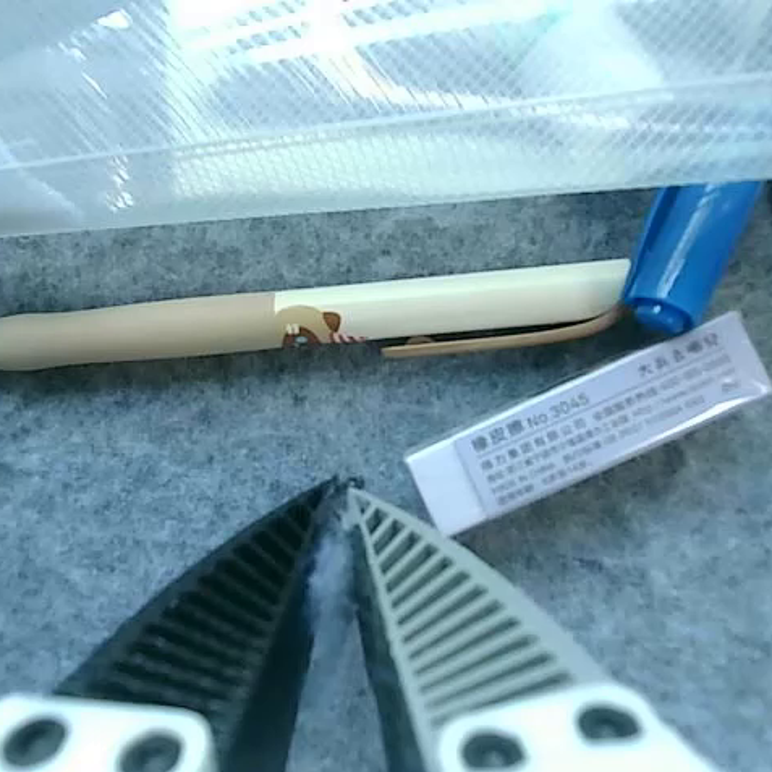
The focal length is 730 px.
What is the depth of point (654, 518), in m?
0.133
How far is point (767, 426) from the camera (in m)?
0.132
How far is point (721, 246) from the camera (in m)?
0.127
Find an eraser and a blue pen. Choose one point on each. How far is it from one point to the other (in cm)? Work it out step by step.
Eraser: at (593, 421), depth ≈ 12.3 cm
Blue pen: at (690, 261), depth ≈ 12.5 cm
Gap in the image plane ≈ 3.2 cm
Depth gap = 12.5 - 12.3 = 0.2 cm
Distance = sqrt(gap in the image plane^2 + depth gap^2) = sqrt(3.2^2 + 0.2^2) = 3.2 cm
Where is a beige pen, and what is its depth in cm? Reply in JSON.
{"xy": [287, 316], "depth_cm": 13.3}
